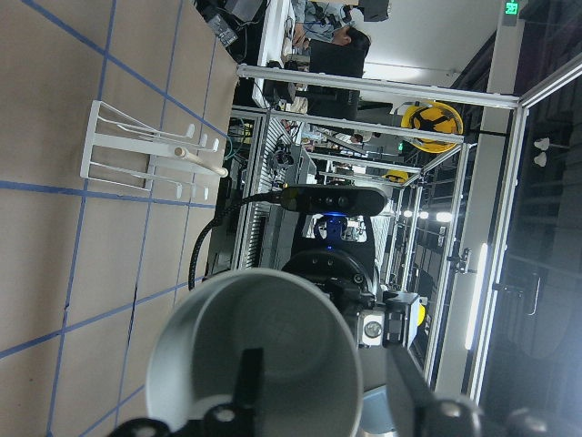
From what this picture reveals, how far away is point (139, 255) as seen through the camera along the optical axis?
951 millimetres

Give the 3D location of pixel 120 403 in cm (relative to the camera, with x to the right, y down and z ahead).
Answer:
(-40.0, 42.4, 97.3)

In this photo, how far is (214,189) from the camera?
1378 millimetres

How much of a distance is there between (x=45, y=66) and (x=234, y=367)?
57.0 cm

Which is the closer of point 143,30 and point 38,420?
point 38,420

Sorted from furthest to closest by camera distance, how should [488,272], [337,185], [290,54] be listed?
1. [290,54]
2. [488,272]
3. [337,185]

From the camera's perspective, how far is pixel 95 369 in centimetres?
84.3

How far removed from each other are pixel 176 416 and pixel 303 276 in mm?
164

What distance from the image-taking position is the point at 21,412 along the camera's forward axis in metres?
0.653

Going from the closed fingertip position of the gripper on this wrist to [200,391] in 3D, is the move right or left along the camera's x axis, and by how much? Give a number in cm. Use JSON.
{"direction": "left", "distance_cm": 5.3}

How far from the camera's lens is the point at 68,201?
0.682 meters

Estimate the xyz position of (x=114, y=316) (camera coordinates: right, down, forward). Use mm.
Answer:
(-377, 202, 885)

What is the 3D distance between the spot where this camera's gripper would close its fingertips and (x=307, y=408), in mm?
42

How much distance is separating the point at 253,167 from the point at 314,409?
6.074 ft

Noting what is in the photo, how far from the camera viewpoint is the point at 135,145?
693 millimetres

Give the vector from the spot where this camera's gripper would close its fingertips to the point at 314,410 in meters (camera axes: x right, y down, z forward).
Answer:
(-0.003, 0.027, 0.028)

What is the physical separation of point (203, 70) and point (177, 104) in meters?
0.177

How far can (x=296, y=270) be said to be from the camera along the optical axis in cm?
32.0

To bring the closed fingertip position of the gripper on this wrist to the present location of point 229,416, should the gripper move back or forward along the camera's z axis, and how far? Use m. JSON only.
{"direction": "back", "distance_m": 0.051}

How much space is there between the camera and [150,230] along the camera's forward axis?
98.2 cm

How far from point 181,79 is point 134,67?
8.50 inches

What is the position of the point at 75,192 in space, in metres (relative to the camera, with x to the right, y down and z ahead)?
(-0.360, -0.046, 0.697)

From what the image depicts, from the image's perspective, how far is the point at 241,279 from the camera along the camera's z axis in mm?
176

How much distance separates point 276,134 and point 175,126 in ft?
4.091

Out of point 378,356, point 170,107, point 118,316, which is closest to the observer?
point 378,356

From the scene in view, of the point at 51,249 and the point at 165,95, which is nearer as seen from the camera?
the point at 51,249

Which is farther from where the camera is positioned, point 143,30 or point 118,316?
point 118,316
